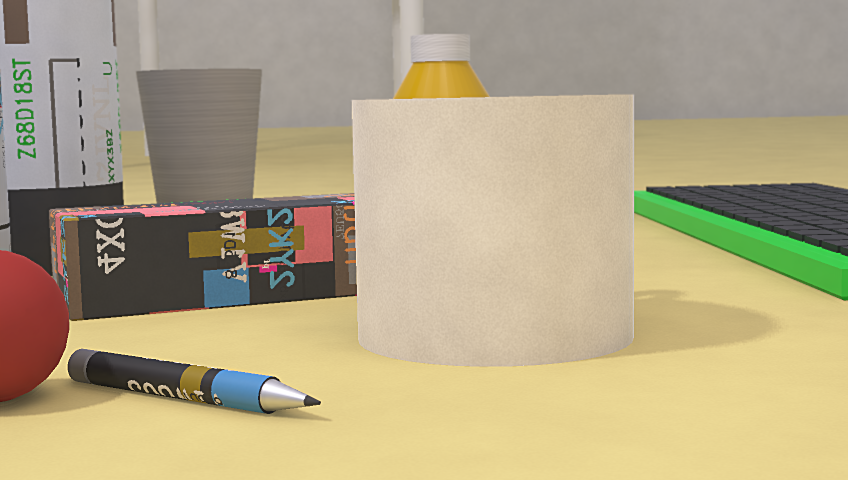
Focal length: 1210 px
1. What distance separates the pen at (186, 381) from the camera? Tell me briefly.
30.7 cm from the camera.
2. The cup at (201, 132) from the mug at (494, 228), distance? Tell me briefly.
My estimate is 33.0 cm.
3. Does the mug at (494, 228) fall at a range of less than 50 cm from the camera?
Yes.
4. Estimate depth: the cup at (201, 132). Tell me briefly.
About 63.6 cm.
